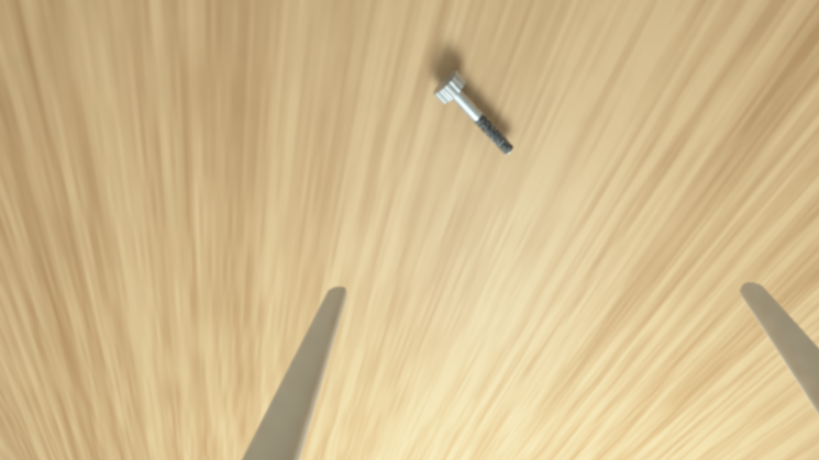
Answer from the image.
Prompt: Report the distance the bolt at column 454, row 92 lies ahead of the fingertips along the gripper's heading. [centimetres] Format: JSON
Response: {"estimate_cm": 8.8}

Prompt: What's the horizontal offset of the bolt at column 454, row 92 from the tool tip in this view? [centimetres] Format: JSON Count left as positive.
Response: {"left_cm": 2.1}

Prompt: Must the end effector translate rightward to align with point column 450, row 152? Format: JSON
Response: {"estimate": false}

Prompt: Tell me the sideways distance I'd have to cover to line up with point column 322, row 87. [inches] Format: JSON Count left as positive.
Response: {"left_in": 2.8}

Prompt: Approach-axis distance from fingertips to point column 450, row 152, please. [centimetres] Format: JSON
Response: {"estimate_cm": 9.9}

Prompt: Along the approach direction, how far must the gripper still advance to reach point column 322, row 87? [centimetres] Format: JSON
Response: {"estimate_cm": 9.8}

